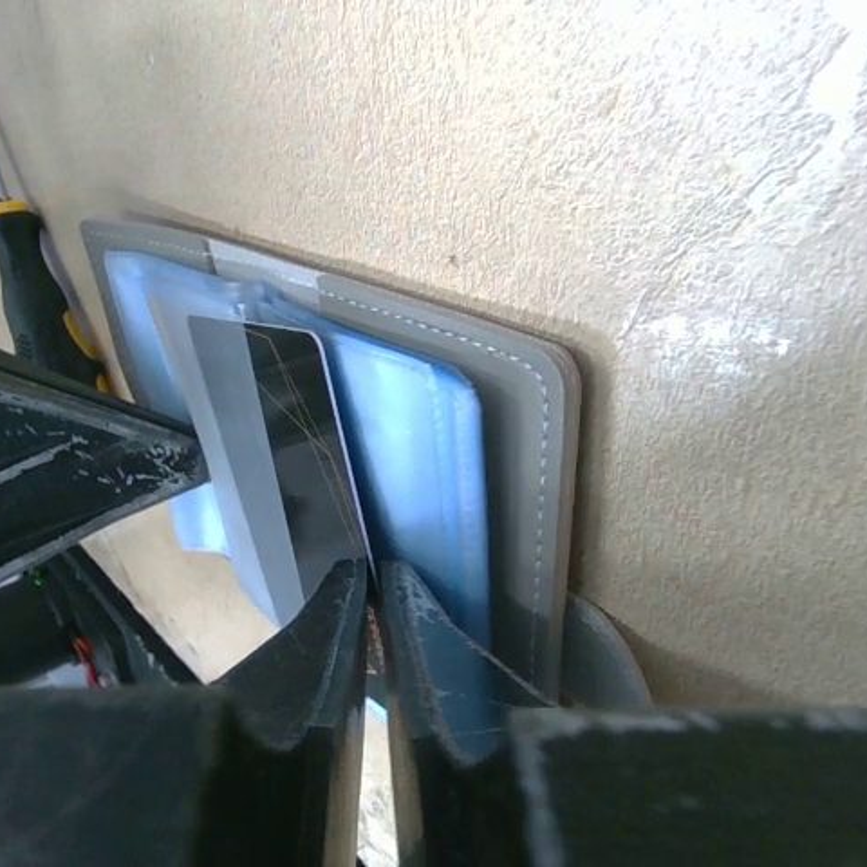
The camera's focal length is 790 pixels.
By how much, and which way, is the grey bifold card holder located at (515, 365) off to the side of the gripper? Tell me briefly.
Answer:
Approximately 0.020 meters right.
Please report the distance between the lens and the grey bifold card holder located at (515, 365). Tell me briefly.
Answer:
Roughly 0.110 meters from the viewpoint.
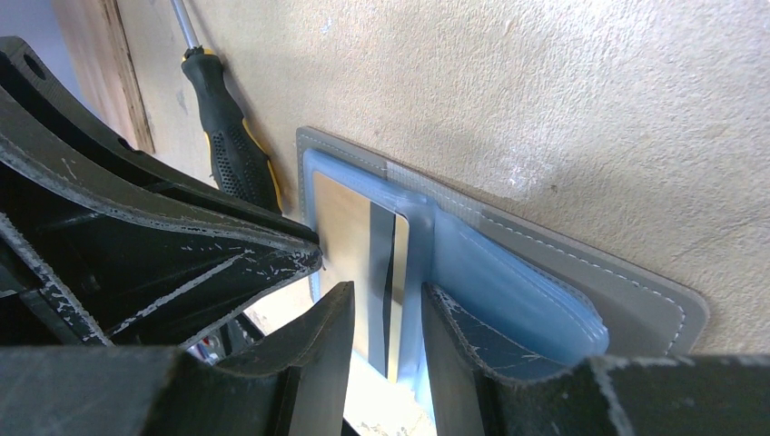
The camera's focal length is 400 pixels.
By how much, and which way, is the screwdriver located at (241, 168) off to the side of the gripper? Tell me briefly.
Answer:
Approximately 0.073 meters left.
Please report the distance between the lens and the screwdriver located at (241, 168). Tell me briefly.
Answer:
Roughly 0.195 meters from the viewpoint.
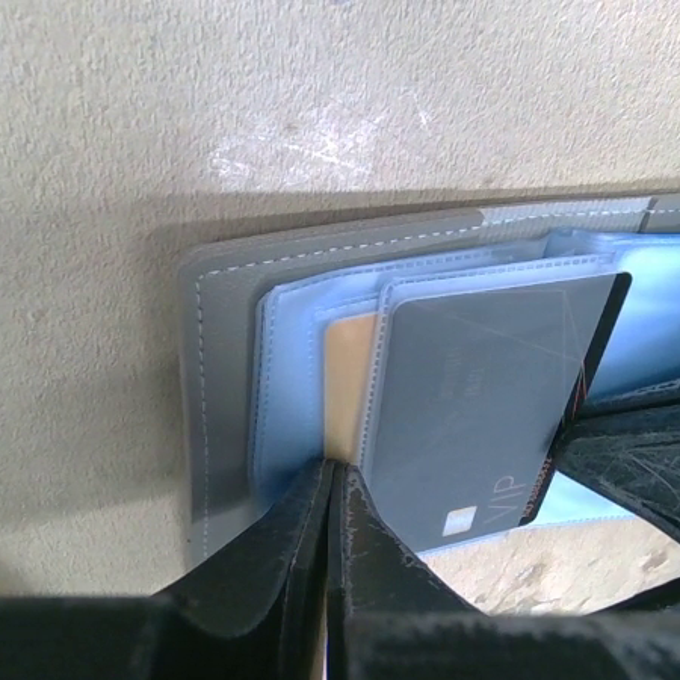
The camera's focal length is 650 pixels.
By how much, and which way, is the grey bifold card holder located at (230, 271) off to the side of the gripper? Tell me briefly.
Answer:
Approximately 0.016 meters left.
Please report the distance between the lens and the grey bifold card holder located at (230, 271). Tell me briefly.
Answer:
Roughly 0.112 meters from the viewpoint.
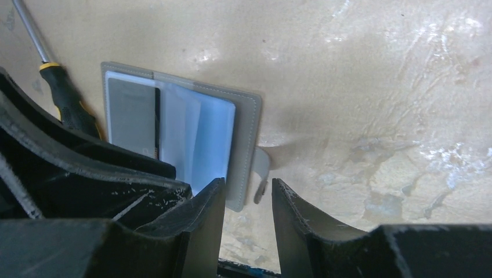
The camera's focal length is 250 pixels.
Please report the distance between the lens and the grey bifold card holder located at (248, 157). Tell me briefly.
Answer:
Roughly 0.209 meters from the viewpoint.
